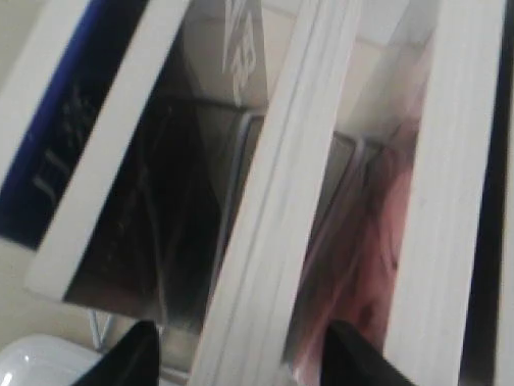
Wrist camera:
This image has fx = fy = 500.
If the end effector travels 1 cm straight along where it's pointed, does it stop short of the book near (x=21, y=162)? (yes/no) Yes.
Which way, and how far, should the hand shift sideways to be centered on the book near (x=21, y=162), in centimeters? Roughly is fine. 6 to the left
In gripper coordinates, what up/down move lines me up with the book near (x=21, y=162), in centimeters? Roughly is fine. 4 up
